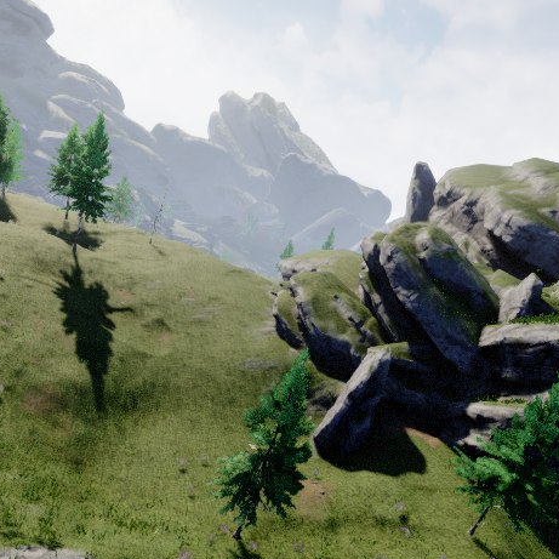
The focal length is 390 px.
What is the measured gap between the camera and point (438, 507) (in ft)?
75.4

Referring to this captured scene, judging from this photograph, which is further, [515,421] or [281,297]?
[281,297]

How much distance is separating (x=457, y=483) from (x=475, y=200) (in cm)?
4857

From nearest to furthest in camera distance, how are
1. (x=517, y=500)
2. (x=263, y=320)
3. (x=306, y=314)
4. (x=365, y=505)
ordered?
(x=517, y=500) → (x=365, y=505) → (x=306, y=314) → (x=263, y=320)

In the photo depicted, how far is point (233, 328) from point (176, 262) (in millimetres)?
18130

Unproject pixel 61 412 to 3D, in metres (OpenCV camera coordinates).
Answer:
(-13.94, 8.64, 24.85)

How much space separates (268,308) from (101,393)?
23.7 meters

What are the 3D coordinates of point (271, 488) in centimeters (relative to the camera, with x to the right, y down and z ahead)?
(-36, 937, 1685)

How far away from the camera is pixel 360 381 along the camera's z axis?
29.0 metres

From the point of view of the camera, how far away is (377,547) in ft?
67.4

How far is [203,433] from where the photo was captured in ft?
94.6

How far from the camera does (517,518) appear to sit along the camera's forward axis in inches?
711

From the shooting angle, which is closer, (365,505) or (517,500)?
(517,500)

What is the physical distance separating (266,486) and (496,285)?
1538 inches

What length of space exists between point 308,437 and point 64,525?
18.6 metres

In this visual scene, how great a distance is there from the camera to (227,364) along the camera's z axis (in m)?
36.0

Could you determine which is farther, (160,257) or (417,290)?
(160,257)

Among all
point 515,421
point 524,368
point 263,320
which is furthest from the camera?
point 263,320

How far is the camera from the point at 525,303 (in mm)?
30698

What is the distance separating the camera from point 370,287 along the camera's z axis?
41.0 meters

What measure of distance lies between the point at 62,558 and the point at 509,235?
54910 millimetres

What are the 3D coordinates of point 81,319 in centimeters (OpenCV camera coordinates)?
(-1721, 363, 3431)

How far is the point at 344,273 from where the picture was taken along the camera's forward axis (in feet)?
167
